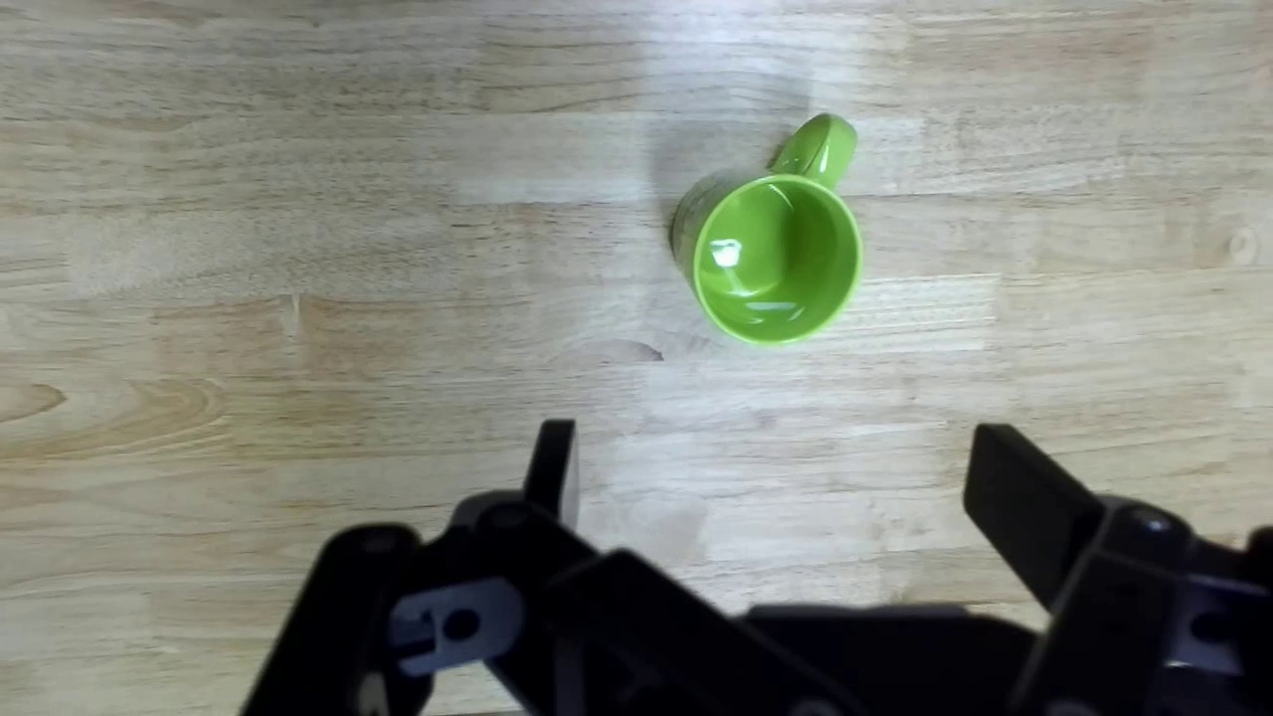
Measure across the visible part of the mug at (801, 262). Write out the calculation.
True span: about 8.7 cm
Opposite edges: (751, 172), (833, 319)
Apparent span = sqrt((833 - 751)^2 + (319 - 172)^2) = 168 px
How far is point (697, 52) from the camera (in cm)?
41.6
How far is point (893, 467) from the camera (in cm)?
50.9
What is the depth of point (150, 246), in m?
0.429
